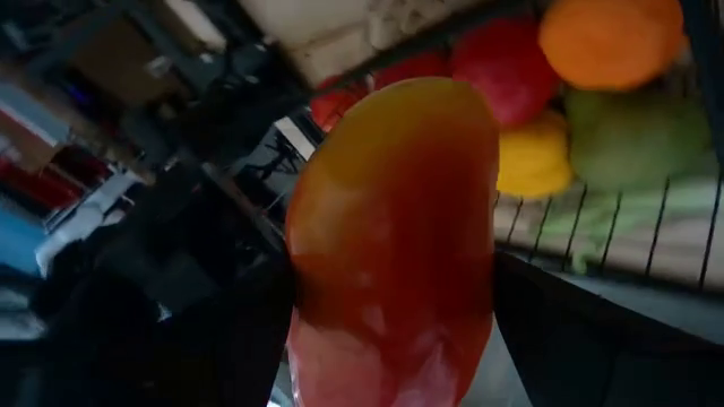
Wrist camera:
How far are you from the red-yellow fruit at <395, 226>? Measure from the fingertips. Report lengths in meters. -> approximately 0.029 m
